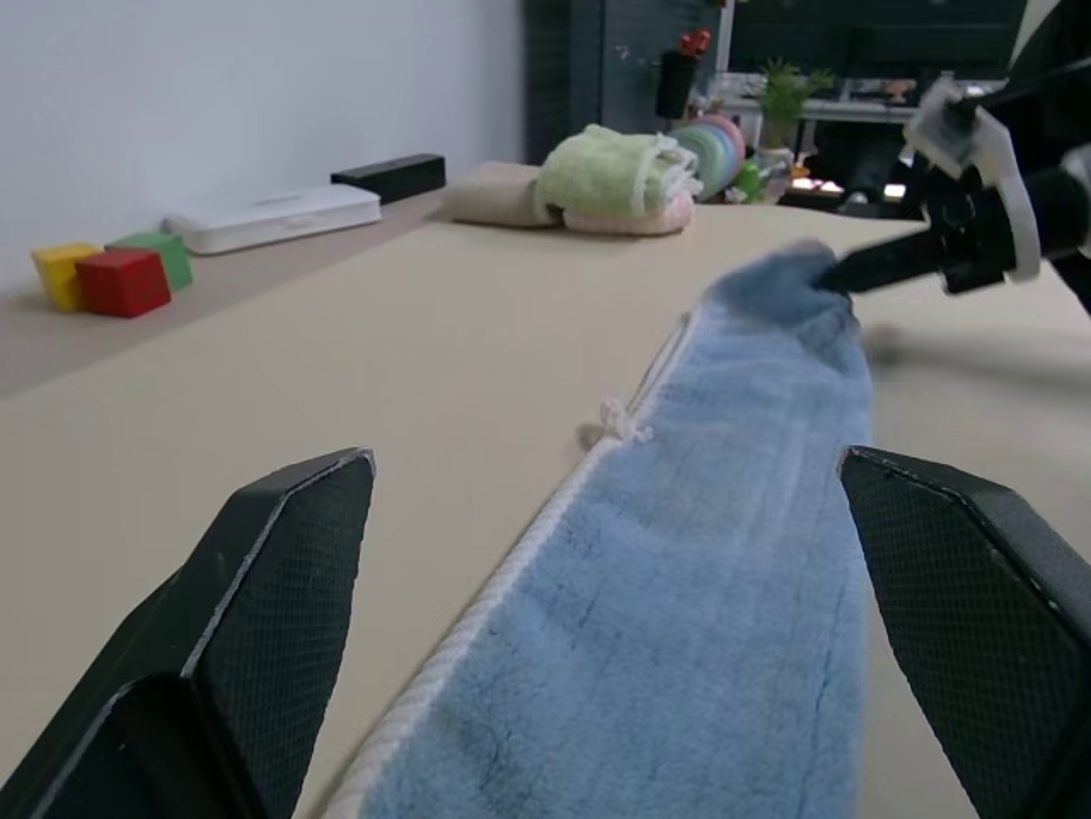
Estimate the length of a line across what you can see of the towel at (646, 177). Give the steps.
Physical size ≈ 16.3 cm
Endpoints: (547, 163), (700, 186)
Size in the image = √((700 − 547)² + (186 − 163)²) = 155 px
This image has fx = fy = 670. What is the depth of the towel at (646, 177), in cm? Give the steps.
Depth = focal length × physical size ÷ size in the image = 670 × 16.3 ÷ 155 = 70.5 cm
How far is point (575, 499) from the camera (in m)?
0.270
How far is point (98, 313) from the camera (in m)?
0.483
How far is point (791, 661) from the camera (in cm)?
20.2
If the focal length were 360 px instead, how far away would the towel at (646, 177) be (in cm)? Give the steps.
Depth = focal length × physical size ÷ size in the image = 360 × 16.3 ÷ 155 = 37.9 cm
